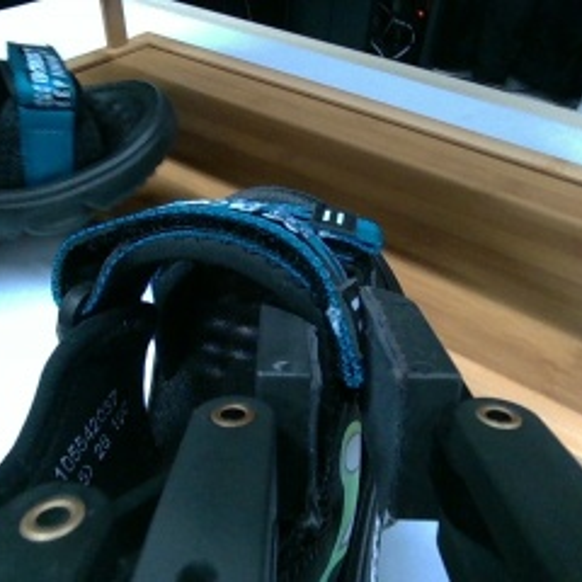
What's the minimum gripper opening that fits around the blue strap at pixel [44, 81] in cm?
1.9 cm

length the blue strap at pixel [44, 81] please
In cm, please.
5.1 cm

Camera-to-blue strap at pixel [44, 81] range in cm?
19.7 cm

